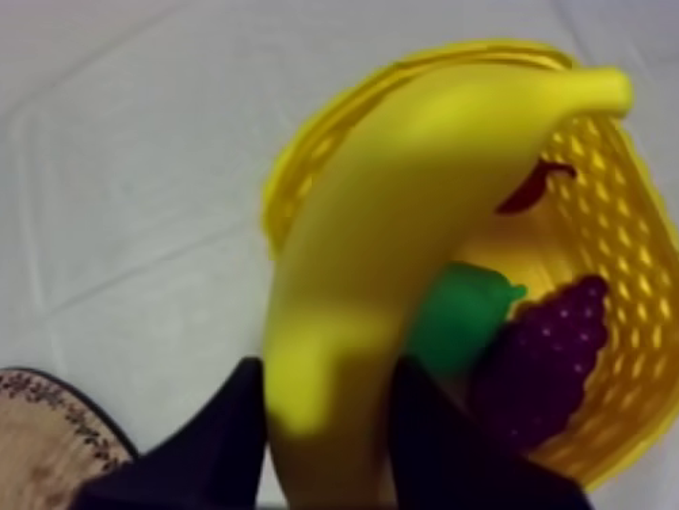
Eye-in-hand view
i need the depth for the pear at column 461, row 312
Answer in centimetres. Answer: approx. 27.5 centimeters
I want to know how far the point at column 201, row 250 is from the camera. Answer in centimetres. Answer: approx. 36.6 centimeters
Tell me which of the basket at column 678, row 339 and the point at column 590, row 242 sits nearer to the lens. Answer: the basket at column 678, row 339
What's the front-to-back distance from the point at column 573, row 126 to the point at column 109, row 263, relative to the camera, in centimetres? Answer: approx. 11.8 centimeters
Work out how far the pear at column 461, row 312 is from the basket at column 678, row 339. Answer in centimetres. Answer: approx. 11.7 centimeters
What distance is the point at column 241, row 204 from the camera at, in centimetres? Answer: approx. 36.6 centimeters
